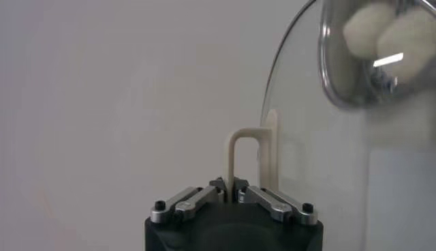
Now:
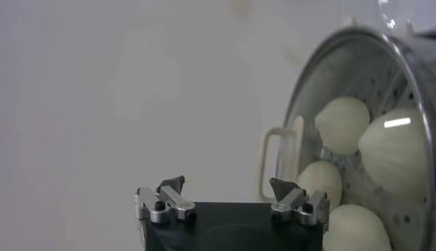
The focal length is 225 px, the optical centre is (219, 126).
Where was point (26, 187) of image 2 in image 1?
[58, 118]
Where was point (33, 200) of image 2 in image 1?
[67, 130]
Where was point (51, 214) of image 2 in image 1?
[87, 140]
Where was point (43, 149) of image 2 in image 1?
[65, 81]
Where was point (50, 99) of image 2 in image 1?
[59, 29]
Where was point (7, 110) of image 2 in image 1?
[20, 47]
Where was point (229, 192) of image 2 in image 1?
[258, 97]
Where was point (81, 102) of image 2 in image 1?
[91, 28]
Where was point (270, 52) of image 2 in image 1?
out of view
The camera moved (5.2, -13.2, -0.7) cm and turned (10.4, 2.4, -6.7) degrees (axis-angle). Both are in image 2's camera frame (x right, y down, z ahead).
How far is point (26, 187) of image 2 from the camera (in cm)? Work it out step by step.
Match in image 1: (58, 118)
Lens distortion: small
With the camera's turn undone = (58, 118) rotated by (-10.4, -2.4, 6.7) degrees = (43, 139)
Parallax in y = 139 - 187 = -48 px
Pixels from centre = 139 - 126 = 13 px
Depth = (focal length * move down - pixels from centre * move ahead) / parallax = (225 * (-13.2) - 13 * (-0.7)) / (-48) = (-2970 - (-9.1)) / (-48) = -2960.9 / (-48) = 61.7 cm
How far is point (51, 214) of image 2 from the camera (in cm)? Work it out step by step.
Match in image 1: (87, 140)
Lens distortion: small
With the camera's turn undone = (87, 140) rotated by (-10.4, -2.4, 6.7) degrees = (68, 166)
Parallax in y = 166 - 214 = -48 px
Pixels from centre = 166 - 126 = 40 px
Depth = (focal length * move down - pixels from centre * move ahead) / parallax = (225 * (-13.2) - 40 * (-0.7)) / (-48) = (-2970 - (-28)) / (-48) = -2942 / (-48) = 61.3 cm
